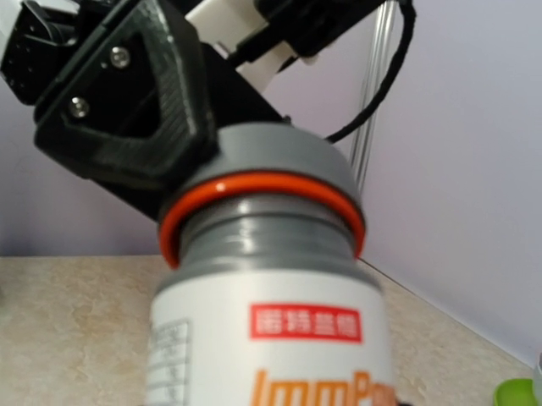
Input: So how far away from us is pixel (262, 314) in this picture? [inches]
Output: Estimated at 2.6 inches.
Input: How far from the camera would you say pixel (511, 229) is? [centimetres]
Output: About 64.0 centimetres from the camera.
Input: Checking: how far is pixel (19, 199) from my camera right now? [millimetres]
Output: Maybe 684 millimetres.
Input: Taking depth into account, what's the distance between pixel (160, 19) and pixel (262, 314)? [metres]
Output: Somewhere around 0.094 metres.
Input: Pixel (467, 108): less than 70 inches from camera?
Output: yes
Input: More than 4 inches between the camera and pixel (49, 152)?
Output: yes
